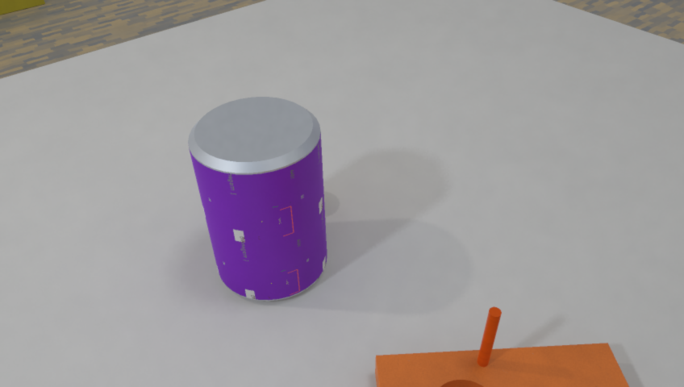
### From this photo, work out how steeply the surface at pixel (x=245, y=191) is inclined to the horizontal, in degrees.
Around 90°

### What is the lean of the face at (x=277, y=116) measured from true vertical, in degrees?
Around 90°

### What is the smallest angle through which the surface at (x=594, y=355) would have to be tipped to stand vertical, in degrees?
Around 90°

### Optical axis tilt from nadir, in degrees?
Around 50°

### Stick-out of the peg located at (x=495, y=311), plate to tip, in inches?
Around 1.7 in

